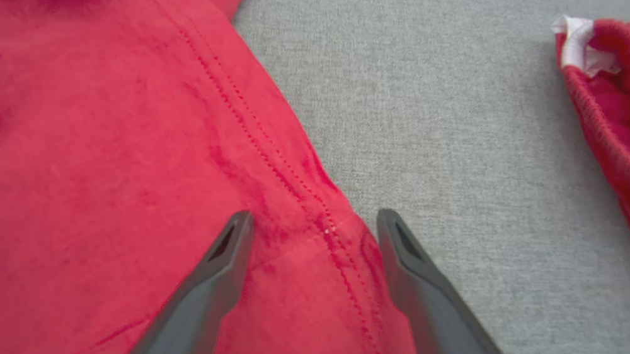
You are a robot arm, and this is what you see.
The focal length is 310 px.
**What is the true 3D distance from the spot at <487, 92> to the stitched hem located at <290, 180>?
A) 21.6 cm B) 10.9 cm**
B) 10.9 cm

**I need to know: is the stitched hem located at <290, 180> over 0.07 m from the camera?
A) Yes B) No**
A) Yes

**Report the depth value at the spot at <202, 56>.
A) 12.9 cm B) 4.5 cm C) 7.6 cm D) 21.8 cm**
A) 12.9 cm

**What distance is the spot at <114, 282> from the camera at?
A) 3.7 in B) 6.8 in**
A) 3.7 in

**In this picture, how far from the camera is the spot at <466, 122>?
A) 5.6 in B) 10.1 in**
A) 5.6 in

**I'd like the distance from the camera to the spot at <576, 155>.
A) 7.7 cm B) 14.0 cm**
B) 14.0 cm

